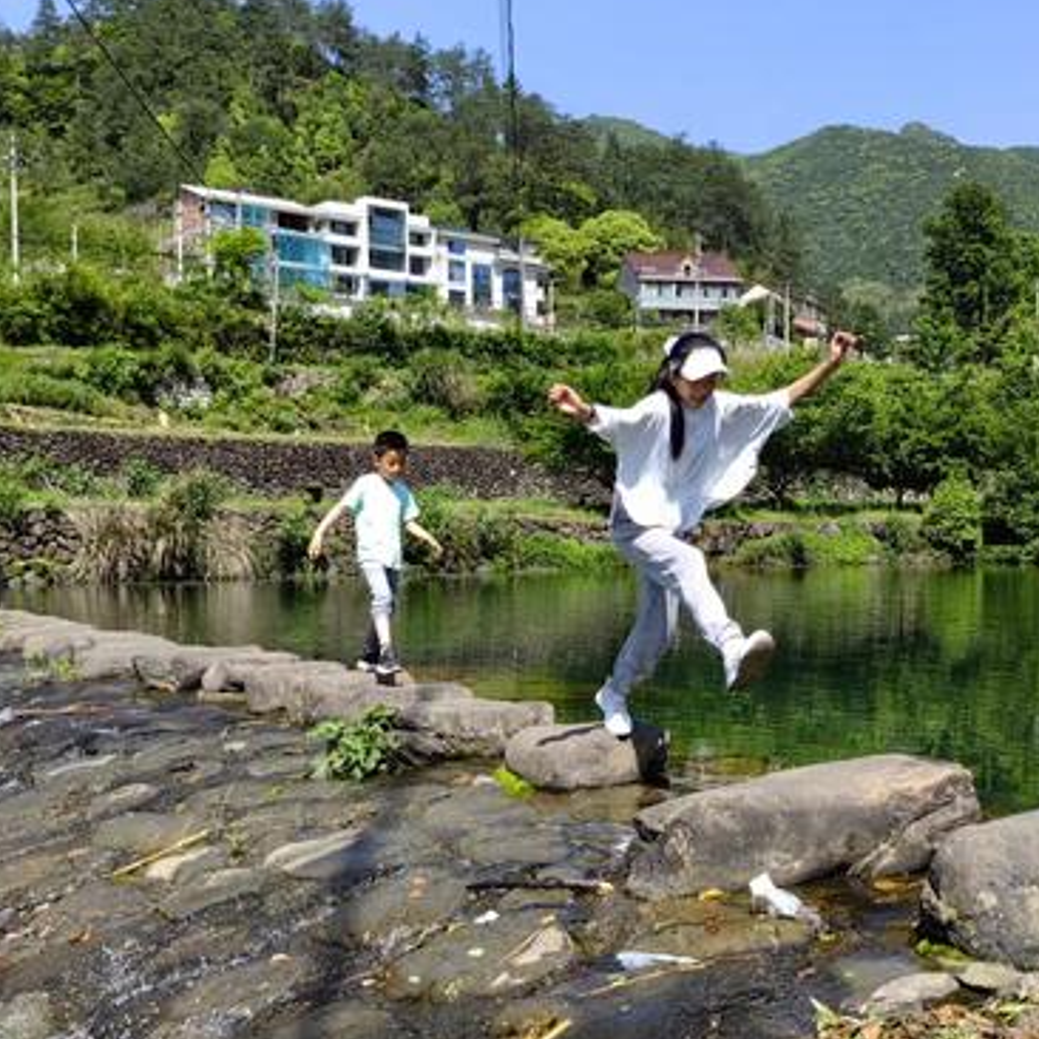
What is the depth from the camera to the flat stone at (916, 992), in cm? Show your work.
Edge pixels: (864, 1002), (960, 986)
Physical size across the view: about 28.0 cm
Size in the image = sqrt((960 - 864)^2 + (1002 - 986)^2) = 97 px
Focal length: about 1310 px
Distance = focal length * physical size / size in the image = 1310 * 28.0 / 97 = 378.1 cm
